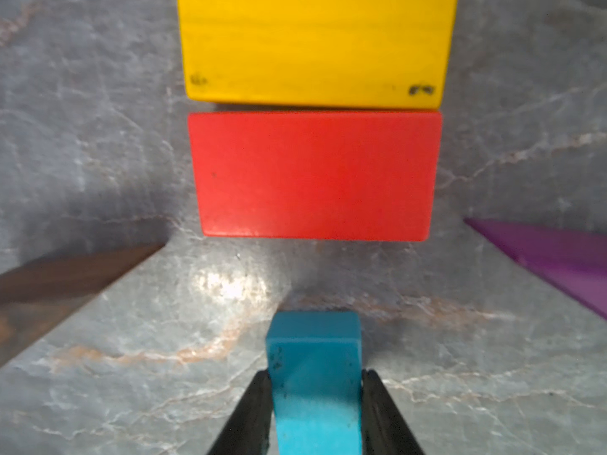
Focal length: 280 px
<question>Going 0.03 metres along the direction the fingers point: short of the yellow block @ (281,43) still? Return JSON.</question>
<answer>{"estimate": false}</answer>
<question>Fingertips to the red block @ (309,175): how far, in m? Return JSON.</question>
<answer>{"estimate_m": 0.068}</answer>
